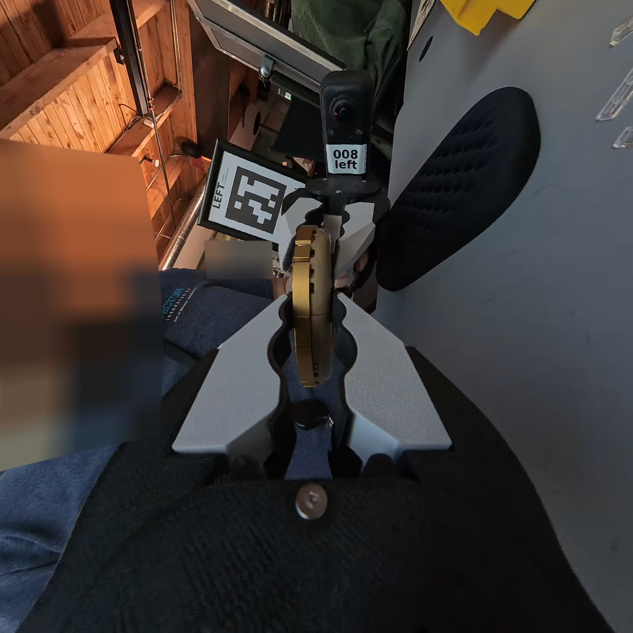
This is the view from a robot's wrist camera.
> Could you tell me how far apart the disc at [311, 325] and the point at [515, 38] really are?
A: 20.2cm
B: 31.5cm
B: 31.5cm
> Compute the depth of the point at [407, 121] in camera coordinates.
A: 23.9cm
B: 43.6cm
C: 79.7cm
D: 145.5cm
B: 43.6cm
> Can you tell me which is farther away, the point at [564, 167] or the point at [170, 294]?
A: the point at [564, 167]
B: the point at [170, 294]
B: the point at [170, 294]
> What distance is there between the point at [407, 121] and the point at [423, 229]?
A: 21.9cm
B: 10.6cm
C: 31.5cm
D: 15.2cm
C: 31.5cm
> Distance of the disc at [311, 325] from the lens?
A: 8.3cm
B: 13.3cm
B: 13.3cm
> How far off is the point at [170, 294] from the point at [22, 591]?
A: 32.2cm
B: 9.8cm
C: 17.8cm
A: 32.2cm
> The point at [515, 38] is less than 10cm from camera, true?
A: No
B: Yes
A: No
